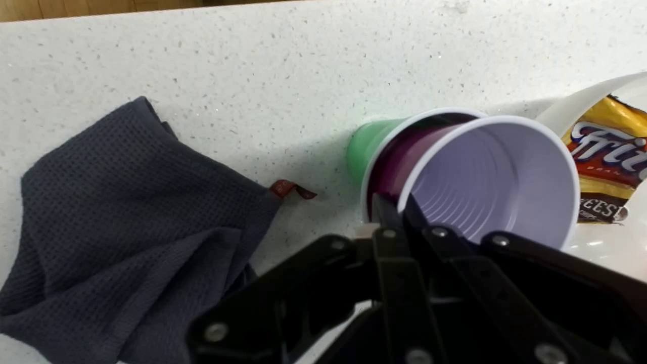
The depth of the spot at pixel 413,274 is 4 inches.
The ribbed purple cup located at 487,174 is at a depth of 8 inches.
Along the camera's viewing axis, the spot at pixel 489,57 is 12 inches out.
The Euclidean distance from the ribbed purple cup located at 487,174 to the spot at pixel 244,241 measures 7 inches.
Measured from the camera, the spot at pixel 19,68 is 10 inches away.
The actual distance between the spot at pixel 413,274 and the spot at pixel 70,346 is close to 10 inches.
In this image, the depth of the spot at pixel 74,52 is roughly 10 inches.
